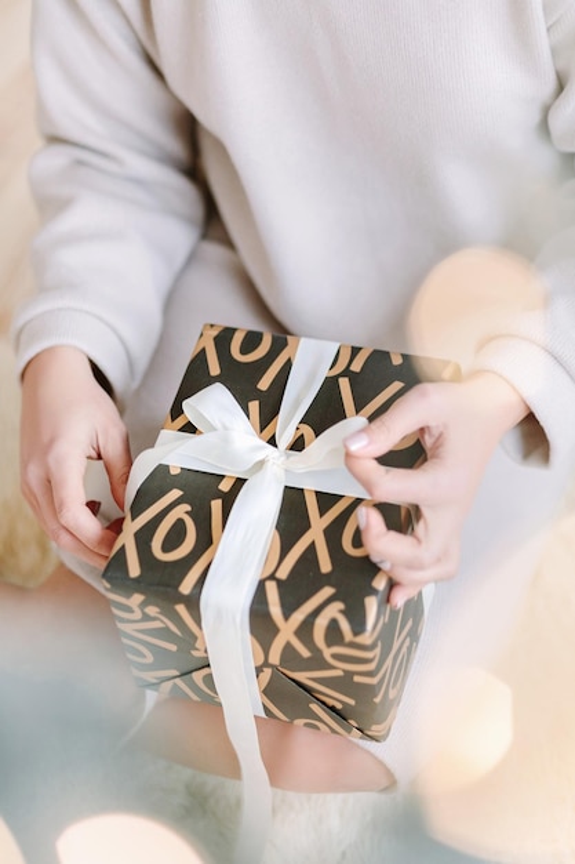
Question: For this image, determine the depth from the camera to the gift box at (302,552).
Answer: Close to 75.1 centimetres.

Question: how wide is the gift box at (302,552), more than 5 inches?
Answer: yes

